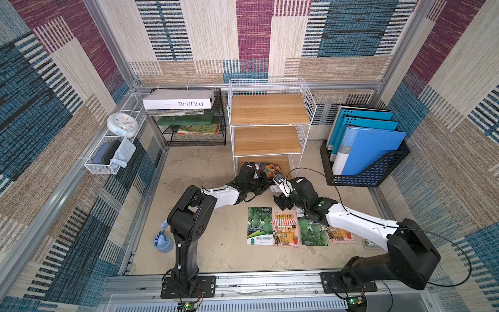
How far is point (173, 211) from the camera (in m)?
0.538
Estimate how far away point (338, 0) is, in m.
0.712
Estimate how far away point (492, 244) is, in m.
0.552
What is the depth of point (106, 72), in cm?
78.8
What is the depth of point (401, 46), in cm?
82.3
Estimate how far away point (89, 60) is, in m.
0.702
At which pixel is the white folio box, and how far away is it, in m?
(184, 99), 0.807 m
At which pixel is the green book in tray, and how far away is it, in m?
(206, 119), 1.033 m
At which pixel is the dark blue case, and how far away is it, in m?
(106, 151), 0.665 m
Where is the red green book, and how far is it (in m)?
(208, 129), 1.028 m
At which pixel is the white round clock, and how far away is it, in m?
(122, 124), 0.760 m
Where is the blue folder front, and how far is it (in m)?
(360, 149), 0.889 m
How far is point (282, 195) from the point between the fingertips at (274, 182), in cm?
17.1
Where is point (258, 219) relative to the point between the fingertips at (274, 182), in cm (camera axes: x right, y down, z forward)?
-7.7, 16.8, -3.2
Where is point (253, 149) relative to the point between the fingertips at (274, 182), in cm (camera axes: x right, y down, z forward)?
-9.8, -15.5, -7.6
